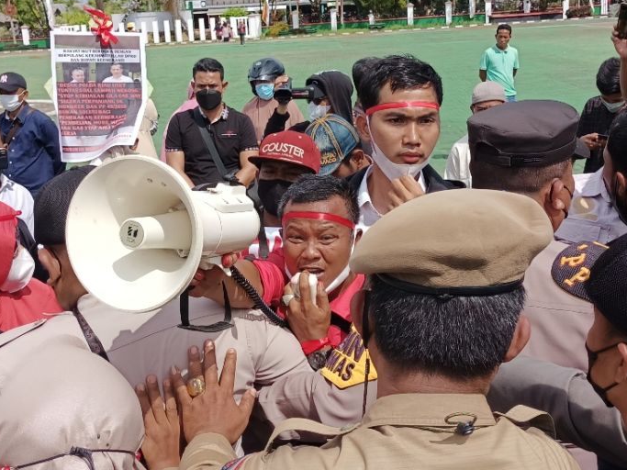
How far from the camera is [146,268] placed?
6.39 feet

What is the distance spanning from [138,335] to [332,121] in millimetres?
3127

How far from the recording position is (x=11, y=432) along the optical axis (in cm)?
142

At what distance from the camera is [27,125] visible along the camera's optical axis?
237 inches

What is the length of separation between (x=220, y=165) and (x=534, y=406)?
14.9 ft

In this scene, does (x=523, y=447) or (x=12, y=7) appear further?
(x=12, y=7)

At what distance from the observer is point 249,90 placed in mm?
18669

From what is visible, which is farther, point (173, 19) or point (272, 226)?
point (173, 19)

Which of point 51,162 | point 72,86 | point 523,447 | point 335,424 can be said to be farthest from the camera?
point 51,162

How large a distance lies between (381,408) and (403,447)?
116 mm

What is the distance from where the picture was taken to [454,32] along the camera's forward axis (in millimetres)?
37143

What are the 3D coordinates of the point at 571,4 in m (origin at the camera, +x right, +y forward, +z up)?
(18.18, 53.71, 16.27)

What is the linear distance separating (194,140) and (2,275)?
11.3ft

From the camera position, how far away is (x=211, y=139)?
6280 millimetres

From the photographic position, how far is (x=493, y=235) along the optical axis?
151cm

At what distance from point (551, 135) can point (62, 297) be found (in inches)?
66.6

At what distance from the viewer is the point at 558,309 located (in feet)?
7.11

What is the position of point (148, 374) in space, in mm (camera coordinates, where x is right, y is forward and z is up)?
(-448, 2088, -378)

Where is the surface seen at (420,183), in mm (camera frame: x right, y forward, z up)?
(472, 3356, 228)

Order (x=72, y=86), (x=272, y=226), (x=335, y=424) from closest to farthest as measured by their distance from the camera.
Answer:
(x=335, y=424) → (x=272, y=226) → (x=72, y=86)

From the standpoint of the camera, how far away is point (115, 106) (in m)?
5.02

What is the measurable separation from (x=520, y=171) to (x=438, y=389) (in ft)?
4.48

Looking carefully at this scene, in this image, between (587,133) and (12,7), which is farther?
(12,7)
